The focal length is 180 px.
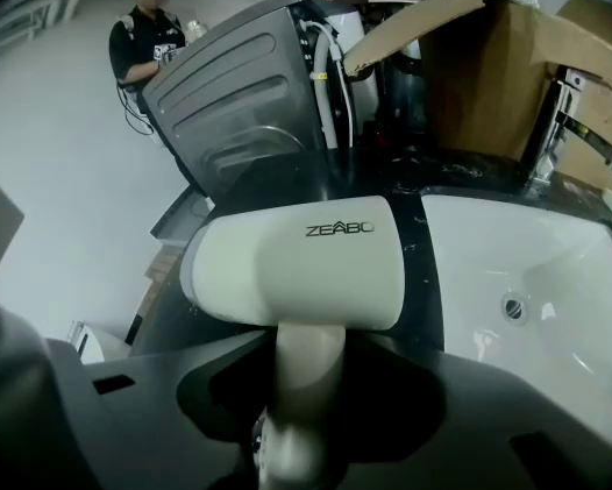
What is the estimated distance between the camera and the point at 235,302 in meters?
0.08

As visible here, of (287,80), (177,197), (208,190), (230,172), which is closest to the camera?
(287,80)

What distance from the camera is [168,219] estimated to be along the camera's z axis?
149.4 cm

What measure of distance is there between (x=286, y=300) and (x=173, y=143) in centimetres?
71.1

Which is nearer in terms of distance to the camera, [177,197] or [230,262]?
[230,262]

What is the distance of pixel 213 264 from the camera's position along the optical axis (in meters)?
0.08

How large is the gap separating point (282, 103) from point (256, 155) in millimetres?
175

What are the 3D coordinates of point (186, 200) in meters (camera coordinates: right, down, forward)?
(-1.246, -0.459, 1.610)

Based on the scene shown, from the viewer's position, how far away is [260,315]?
8.3 centimetres

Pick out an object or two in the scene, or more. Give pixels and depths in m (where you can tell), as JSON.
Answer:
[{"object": "white basin", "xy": [541, 286]}, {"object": "dark sink counter", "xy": [419, 251]}, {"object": "white hair dryer", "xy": [298, 261]}, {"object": "faucet", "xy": [571, 122]}, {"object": "cardboard box", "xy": [497, 65]}, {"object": "tilted grey metal appliance", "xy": [250, 87], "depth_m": 0.314}]

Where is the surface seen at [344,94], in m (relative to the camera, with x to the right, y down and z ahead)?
(0.090, -0.356, 0.334)

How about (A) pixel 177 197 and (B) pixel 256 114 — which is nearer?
(B) pixel 256 114

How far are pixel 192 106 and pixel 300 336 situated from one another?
604 mm

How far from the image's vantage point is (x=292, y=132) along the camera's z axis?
393mm

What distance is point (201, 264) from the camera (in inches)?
3.31

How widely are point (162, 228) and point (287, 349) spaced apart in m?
1.97

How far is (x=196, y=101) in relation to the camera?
1.156 ft

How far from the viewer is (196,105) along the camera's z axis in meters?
0.36
